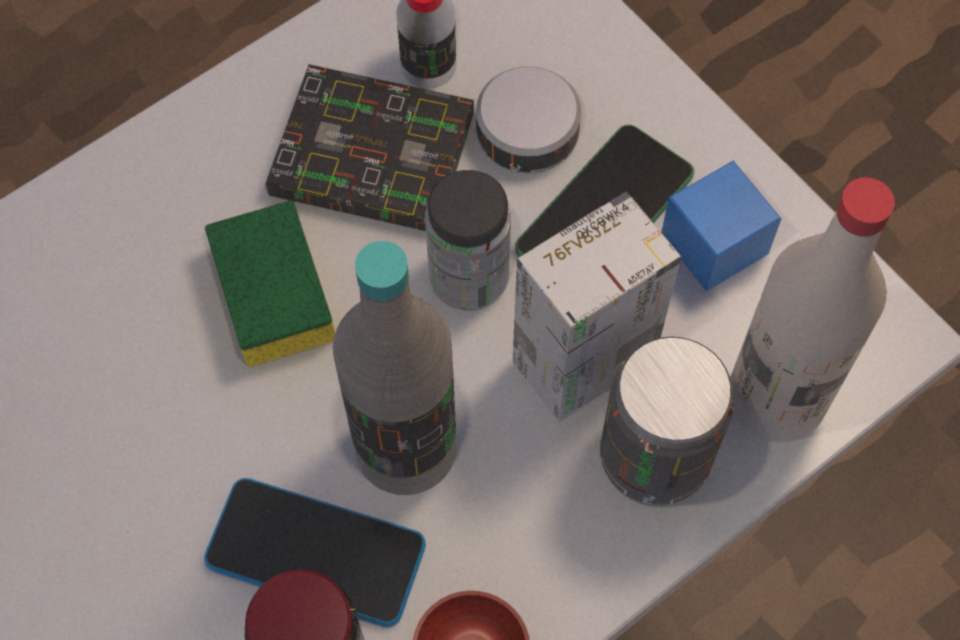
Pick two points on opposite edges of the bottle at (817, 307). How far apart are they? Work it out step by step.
Actual size ≈ 7.3 cm
Edges: (766, 282), (869, 334)
Size in pixels = √((869 - 766)² + (334 - 282)²) = 115 px
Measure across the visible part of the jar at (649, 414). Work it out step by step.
Actual size ≈ 8.1 cm
Edges: (609, 398), (721, 443)
Size in pixels = √((721 - 609)² + (443 - 398)²) = 121 px
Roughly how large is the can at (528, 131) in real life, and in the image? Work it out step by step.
Actual size ≈ 8.8 cm
Edges: (528, 66), (528, 172)
Size in pixels = 172 - 66 = 106 px
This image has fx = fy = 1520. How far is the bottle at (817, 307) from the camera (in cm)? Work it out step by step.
Depth = focal length · actual size / size in pixels = 1520 · 7.3 / 115 = 96.5 cm
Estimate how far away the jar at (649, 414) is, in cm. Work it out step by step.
Depth = focal length · actual size / size in pixels = 1520 · 8.1 / 121 = 101.8 cm
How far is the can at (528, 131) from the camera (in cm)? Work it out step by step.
Depth = focal length · actual size / size in pixels = 1520 · 8.8 / 106 = 126.2 cm
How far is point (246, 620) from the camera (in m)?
0.961
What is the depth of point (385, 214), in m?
1.205
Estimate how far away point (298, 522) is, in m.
1.104
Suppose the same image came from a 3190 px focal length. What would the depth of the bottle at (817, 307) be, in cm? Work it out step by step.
Depth = focal length · actual size / size in pixels = 3190 · 7.3 / 115 = 202.5 cm
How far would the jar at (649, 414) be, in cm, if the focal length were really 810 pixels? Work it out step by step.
Depth = focal length · actual size / size in pixels = 810 · 8.1 / 121 = 54.2 cm
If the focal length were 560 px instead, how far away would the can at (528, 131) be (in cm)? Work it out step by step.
Depth = focal length · actual size / size in pixels = 560 · 8.8 / 106 = 46.5 cm
